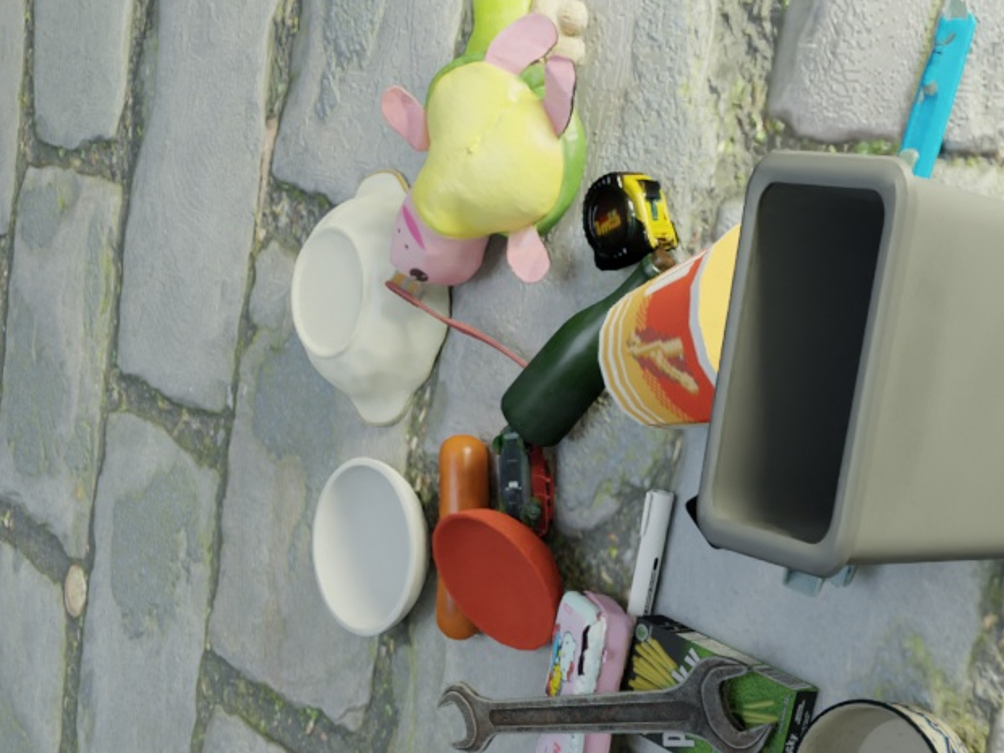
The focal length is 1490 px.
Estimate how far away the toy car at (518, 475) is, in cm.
112.8
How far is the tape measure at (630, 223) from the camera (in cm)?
104.7
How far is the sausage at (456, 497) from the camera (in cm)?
118.3
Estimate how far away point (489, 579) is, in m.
1.105
